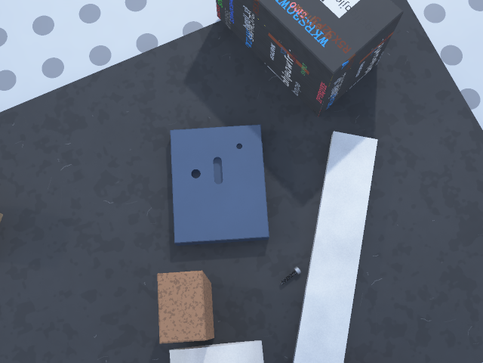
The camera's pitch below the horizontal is 76°.
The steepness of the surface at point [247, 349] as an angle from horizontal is 43°.
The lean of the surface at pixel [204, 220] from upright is 90°.
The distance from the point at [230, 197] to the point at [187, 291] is 4.5 in.
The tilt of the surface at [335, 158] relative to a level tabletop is 0°.
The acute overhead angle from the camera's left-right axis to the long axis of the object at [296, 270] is 38°.
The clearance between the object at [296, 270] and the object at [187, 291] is 2.0 in.
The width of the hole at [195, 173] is 0.3 in.
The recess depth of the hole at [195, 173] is 0.3 in.
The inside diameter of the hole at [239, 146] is 0.2 in.
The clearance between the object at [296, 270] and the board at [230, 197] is 1.1 in.
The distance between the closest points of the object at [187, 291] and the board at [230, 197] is 1.1 in.
